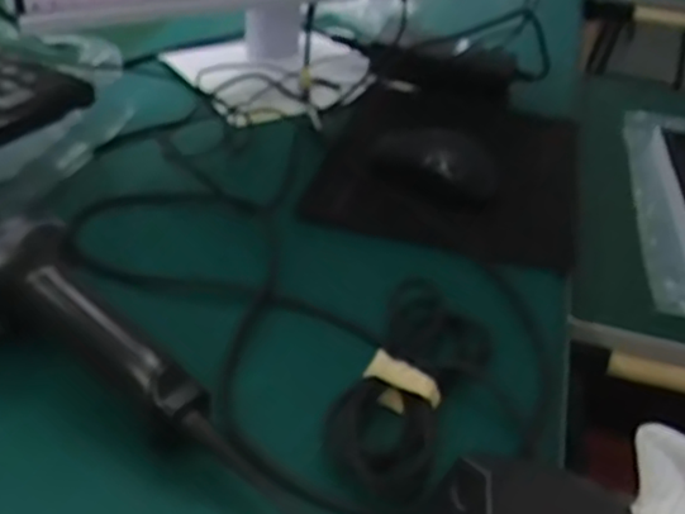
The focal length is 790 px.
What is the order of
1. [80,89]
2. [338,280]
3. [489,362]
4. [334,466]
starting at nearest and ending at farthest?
[334,466]
[489,362]
[338,280]
[80,89]

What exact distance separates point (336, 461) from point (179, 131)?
0.380 m

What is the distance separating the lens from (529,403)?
1.403ft

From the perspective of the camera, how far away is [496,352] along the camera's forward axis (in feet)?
1.496

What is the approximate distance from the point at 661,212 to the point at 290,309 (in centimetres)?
30.6

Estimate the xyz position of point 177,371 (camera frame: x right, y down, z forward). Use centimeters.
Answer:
(-7.9, 5.5, 38.2)

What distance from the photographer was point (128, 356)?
1.277 ft

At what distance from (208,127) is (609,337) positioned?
1.213ft

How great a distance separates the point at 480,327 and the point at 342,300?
0.279 ft

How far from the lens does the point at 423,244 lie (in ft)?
1.765

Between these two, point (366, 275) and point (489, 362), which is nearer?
point (489, 362)

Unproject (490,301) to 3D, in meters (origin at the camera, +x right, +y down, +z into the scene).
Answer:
(0.092, 0.028, 0.486)

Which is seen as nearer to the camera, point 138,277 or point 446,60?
point 138,277

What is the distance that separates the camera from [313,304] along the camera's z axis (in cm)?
48.4

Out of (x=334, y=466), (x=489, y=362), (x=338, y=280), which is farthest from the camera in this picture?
(x=338, y=280)

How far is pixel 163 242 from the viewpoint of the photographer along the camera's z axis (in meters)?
0.530

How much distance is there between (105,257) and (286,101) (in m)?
0.243

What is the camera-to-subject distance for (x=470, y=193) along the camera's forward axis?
1.900 ft

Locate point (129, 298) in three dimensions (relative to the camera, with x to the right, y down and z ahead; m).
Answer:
(-0.132, 0.026, 0.493)

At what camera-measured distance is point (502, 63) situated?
67.8 centimetres

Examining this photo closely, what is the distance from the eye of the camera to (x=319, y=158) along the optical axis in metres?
0.629

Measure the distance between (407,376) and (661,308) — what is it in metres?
0.231

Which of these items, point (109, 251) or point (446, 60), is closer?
point (109, 251)
